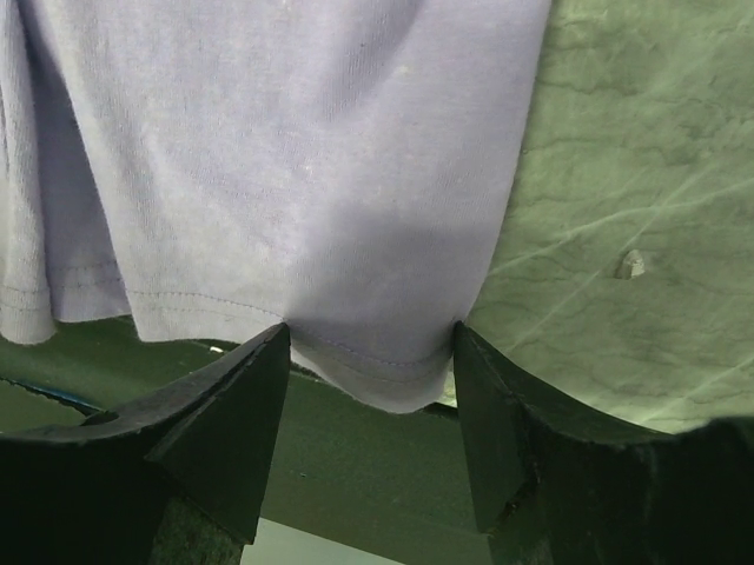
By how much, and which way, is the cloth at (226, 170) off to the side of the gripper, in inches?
1.6 left
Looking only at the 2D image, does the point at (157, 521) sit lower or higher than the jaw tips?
Lower.
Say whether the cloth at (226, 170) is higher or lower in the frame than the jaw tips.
Higher.
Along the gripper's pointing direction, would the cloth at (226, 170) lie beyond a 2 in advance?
No.
